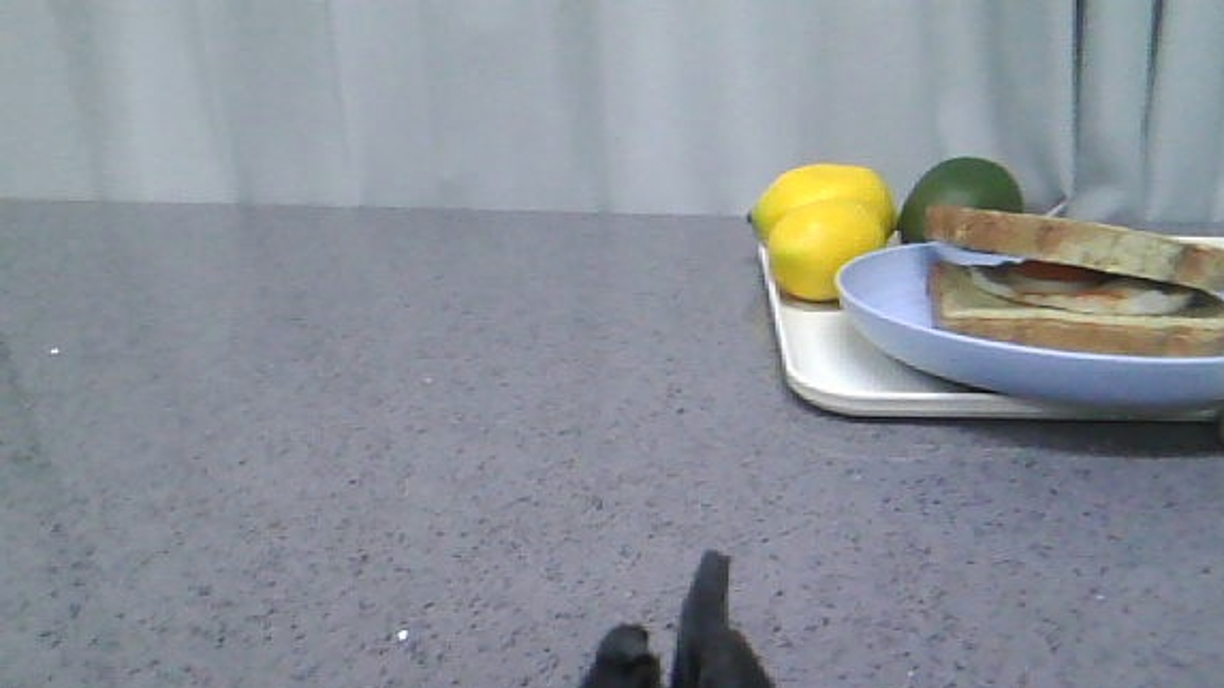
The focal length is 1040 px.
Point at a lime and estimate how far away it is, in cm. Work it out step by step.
Location: (979, 182)
Endpoints: (901, 210), (1014, 176)
Span in pixels = √((1014 - 901)² + (210 - 176)²) = 118 px
Physical span ≈ 7.0 cm
Depth = focal length · physical span / span in pixels = 1040 · 7.0 / 118 = 61.7 cm
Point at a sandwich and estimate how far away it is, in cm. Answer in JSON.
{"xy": [1084, 287], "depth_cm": 49.7}
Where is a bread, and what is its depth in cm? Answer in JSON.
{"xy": [1203, 330], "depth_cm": 48.0}
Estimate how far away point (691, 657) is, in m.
0.114
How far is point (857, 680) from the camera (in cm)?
31.6
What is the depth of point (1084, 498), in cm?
41.5
